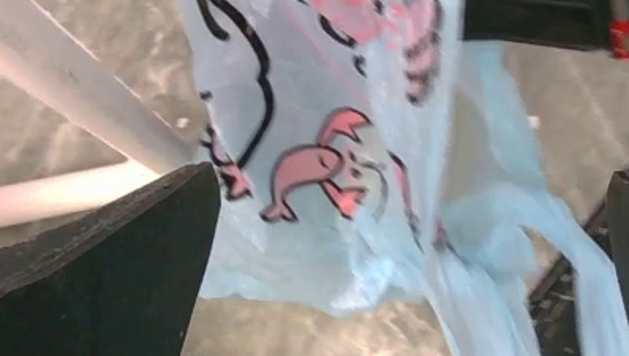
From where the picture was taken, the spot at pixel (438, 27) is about 0.241 meters away.
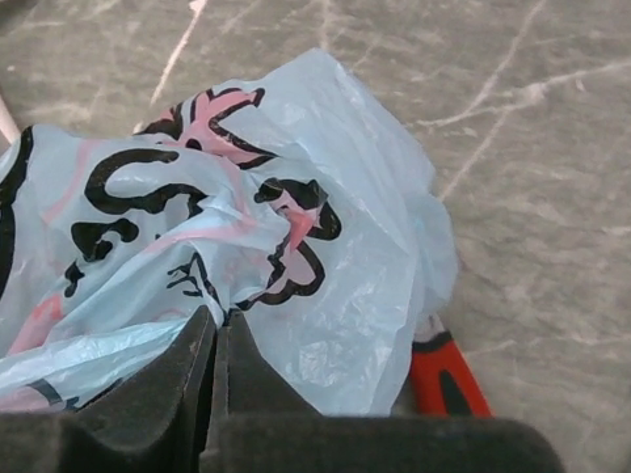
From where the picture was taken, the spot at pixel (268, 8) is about 0.398 meters away.
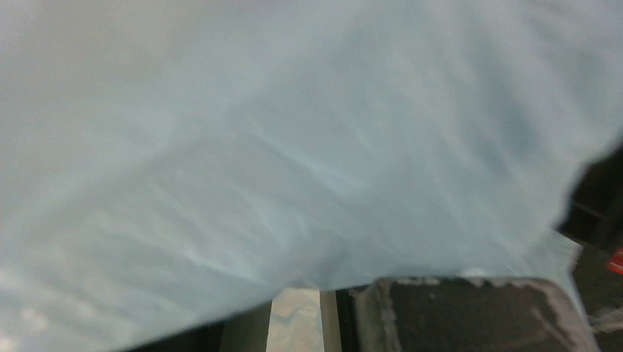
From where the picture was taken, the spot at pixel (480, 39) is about 0.164 meters away.
